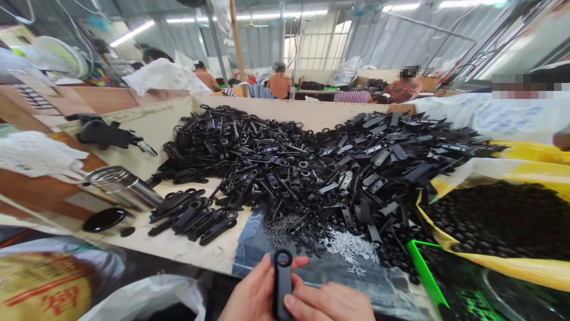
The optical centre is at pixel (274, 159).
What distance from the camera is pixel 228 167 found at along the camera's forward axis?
18.87 inches

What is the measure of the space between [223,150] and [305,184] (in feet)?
1.057

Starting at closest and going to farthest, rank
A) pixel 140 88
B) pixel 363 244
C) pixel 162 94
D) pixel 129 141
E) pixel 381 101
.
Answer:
pixel 363 244, pixel 129 141, pixel 140 88, pixel 162 94, pixel 381 101

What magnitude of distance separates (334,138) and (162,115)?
24.67 inches

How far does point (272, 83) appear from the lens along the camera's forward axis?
210.9 centimetres

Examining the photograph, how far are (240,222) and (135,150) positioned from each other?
0.425m

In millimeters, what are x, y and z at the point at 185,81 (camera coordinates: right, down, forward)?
(-411, -479, 649)

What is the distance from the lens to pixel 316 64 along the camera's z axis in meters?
2.499

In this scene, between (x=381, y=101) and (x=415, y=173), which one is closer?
(x=415, y=173)

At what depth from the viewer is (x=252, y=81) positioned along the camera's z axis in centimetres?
259.0

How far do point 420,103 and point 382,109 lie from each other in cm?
10.8

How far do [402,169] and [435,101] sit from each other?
333mm

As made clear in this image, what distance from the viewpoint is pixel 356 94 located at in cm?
203.6

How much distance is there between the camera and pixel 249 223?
0.373 m

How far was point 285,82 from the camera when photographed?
6.839ft

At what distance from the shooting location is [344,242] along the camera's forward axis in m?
0.330

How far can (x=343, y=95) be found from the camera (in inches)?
83.98

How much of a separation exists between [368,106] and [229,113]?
1.628 ft

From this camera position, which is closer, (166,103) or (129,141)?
(129,141)

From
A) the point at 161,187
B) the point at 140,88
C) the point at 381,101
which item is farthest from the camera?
the point at 381,101

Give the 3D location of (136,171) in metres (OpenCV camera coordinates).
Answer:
(-0.429, 0.049, 0.435)

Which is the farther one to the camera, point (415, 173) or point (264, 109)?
point (264, 109)

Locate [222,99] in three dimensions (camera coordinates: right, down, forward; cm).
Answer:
(-20.6, -31.8, 55.8)
